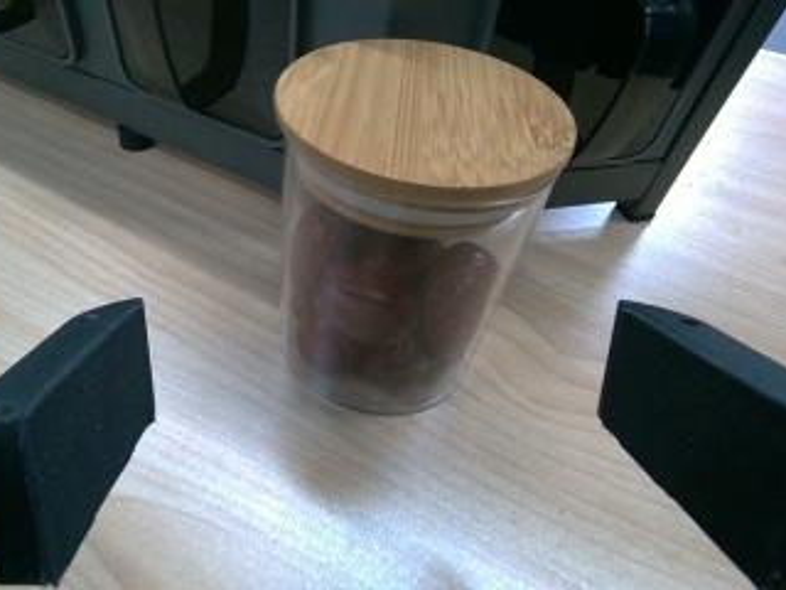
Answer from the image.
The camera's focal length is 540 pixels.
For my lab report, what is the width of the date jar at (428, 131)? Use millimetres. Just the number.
52
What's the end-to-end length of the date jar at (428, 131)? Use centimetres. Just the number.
9
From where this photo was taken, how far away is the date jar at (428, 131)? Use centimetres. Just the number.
10
